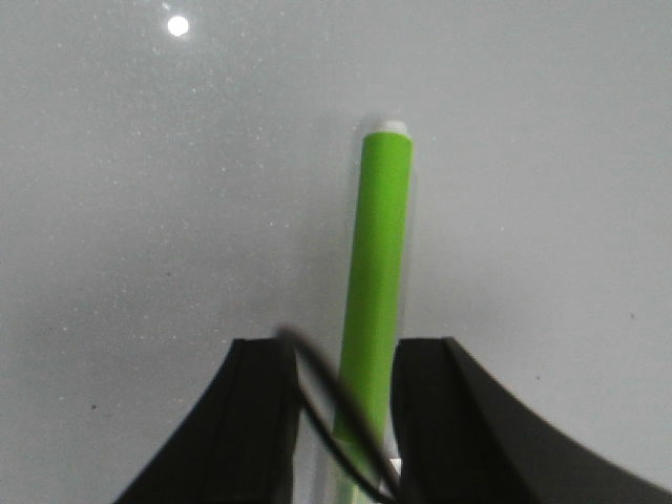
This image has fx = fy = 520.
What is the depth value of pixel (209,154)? 16.9 centimetres
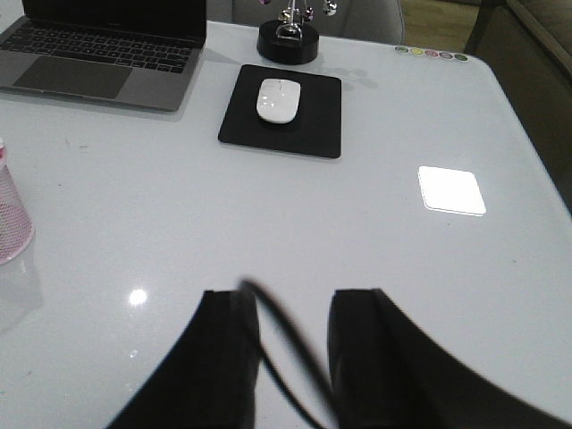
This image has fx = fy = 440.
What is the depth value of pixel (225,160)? 55.0 centimetres
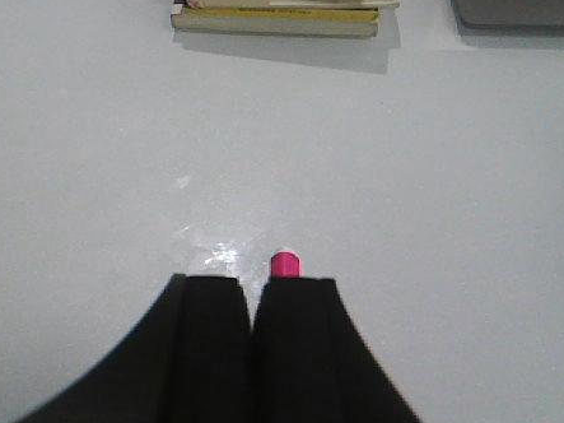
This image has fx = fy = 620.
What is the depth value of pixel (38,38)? 45.5 centimetres
